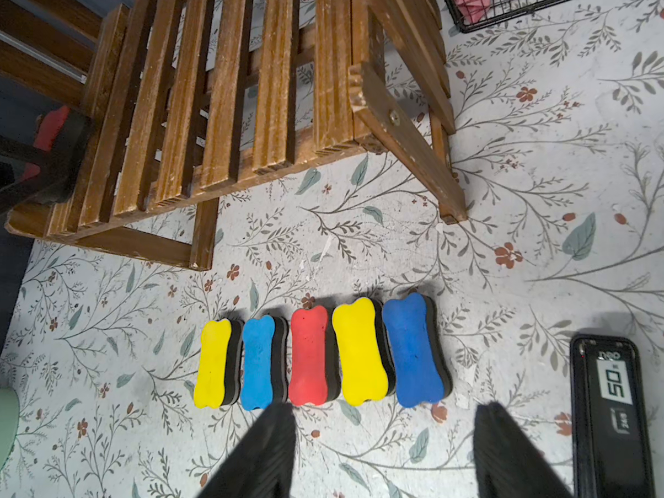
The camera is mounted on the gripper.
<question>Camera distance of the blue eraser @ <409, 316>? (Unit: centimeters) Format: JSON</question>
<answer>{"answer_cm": 28}</answer>
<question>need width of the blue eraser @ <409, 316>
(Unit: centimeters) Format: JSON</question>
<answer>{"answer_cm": 4}</answer>
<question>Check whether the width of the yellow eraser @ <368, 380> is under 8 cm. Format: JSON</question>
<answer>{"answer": true}</answer>
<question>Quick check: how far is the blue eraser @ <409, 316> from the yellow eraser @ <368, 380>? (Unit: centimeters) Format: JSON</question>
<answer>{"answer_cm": 5}</answer>
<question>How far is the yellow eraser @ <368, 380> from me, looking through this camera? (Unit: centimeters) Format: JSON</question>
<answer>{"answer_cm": 28}</answer>
